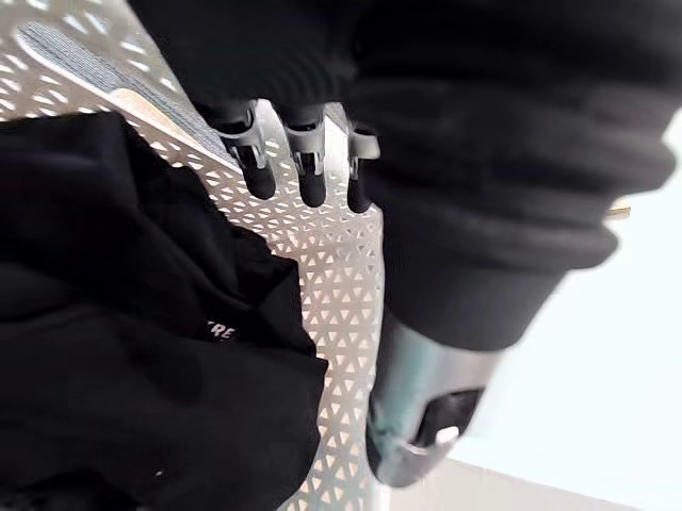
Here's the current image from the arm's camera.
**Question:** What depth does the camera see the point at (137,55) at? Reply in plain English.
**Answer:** The depth of the point at (137,55) is 0.116 meters.

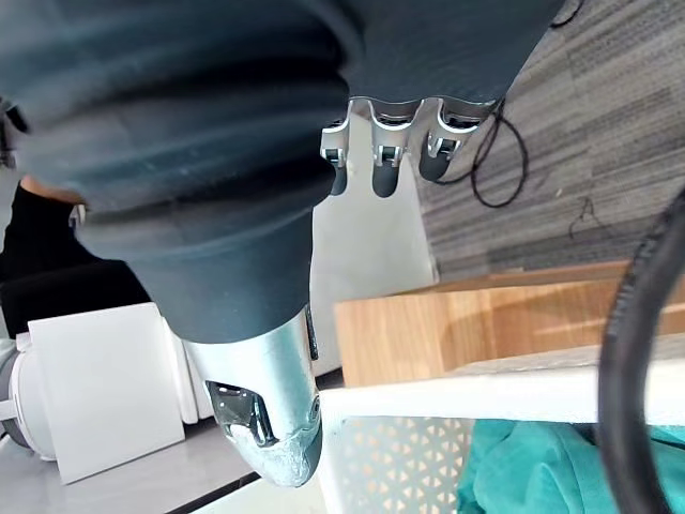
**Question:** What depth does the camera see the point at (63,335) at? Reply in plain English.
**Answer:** The depth of the point at (63,335) is 0.401 meters.

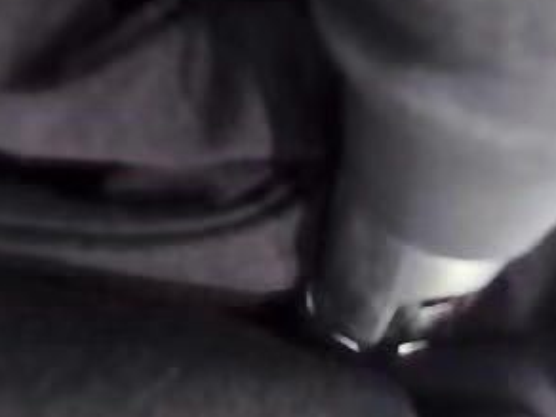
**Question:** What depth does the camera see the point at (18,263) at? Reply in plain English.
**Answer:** The depth of the point at (18,263) is 0.073 meters.

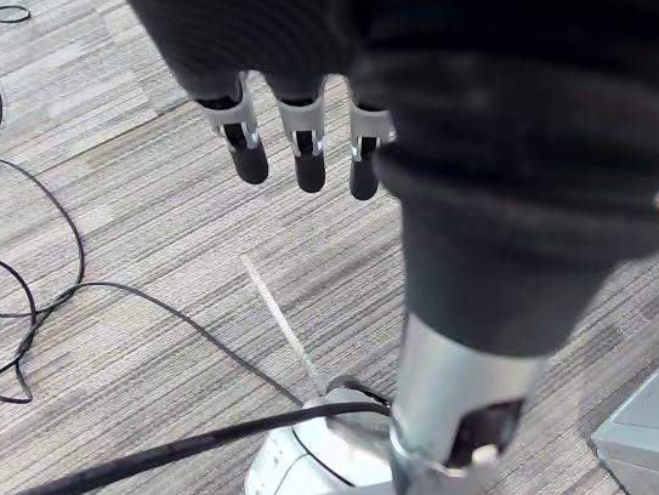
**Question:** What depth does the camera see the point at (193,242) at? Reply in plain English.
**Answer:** The depth of the point at (193,242) is 0.578 meters.

